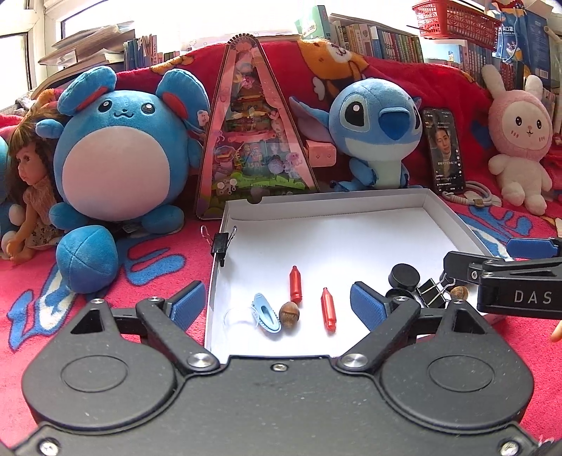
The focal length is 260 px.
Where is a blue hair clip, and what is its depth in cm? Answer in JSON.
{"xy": [266, 316], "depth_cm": 21.3}
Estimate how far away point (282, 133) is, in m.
0.320
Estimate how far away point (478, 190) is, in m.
0.401
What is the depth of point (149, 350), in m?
0.058
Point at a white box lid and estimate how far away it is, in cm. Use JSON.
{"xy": [225, 225], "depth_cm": 30.3}
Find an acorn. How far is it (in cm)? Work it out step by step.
Pixel: (289, 314)
Opposite edges: (284, 326), (294, 302)
Size in pixels = sqrt((294 - 284)**2 + (326 - 302)**2) = 26 px
Physical size ~ 2.2 cm
Depth = focal length * physical size / size in pixels = 260 * 2.2 / 26 = 22.0 cm
